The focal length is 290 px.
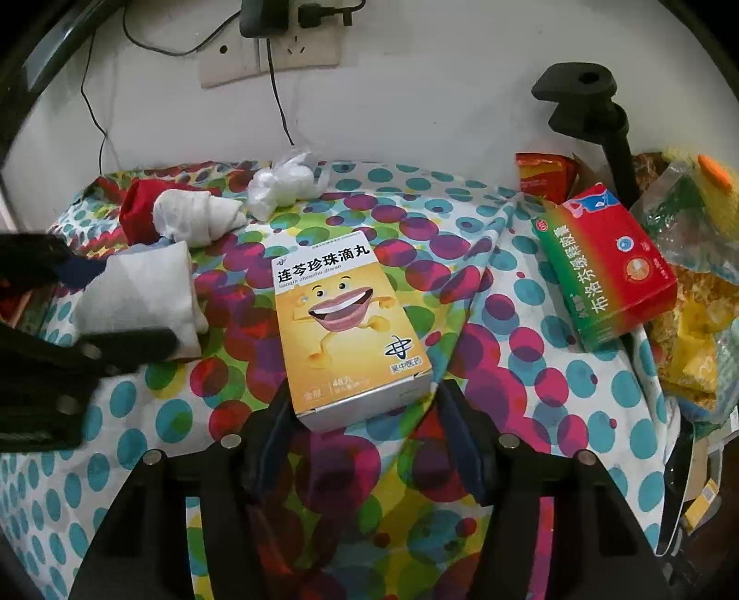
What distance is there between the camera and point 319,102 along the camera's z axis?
0.23 m

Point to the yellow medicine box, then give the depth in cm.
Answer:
[347, 323], 11.1 cm

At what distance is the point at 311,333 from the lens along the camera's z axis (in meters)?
0.11

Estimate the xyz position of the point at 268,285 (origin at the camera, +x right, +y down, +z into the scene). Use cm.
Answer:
(-6.2, -1.7, 16.8)

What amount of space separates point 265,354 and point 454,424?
97 mm

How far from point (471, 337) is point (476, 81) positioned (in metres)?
0.24

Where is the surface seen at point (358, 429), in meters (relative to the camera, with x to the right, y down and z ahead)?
(-0.004, 0.049, 0.113)

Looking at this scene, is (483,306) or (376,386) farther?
(483,306)

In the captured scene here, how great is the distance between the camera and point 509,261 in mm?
184

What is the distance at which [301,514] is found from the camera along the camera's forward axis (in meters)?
0.09

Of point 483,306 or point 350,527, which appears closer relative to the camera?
point 350,527

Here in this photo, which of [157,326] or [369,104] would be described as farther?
[369,104]

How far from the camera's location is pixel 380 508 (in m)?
0.09

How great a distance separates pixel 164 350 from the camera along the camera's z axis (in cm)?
10.5

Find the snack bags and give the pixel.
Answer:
[693, 323]

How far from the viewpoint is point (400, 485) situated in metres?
0.10

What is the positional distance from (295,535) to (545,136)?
1.186ft

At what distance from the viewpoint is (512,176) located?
10.00 inches

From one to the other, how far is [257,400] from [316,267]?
0.07m
